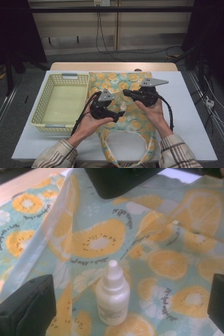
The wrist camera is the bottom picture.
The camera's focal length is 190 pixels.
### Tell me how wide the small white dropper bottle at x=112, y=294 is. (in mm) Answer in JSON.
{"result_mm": 29}

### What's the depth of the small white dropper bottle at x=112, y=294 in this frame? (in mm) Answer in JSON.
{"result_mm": 157}

